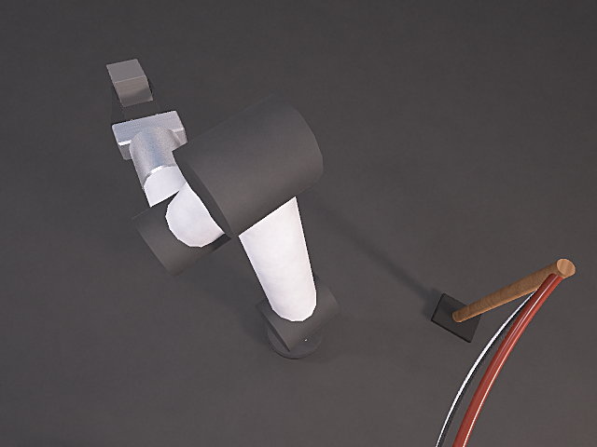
Q: Which sits further from the lens, the point at 149,237 or the block located at 130,82?
A: block located at 130,82
Q: More than 80 centimeters between the camera and the point at 336,383?
A: no
Q: What is the depth separation between the point at 271,222 and the point at 312,211, the farther of the two? I need it in cm. Number only.
A: 49
Q: distance from camera to the point at 456,406? I need it in cm. Number only.
A: 51
Q: Tell me how far into the scene the point at 466,265 sits, measured from the camera. I need it in cm. Number only.
A: 76
Q: Find the distance between the point at 564,297 and the camera. I need it in cm. Number only.
A: 74
Q: Between the block located at 130,82 and the point at 271,222, what's the distance? I need it in cm. Number only.
A: 38
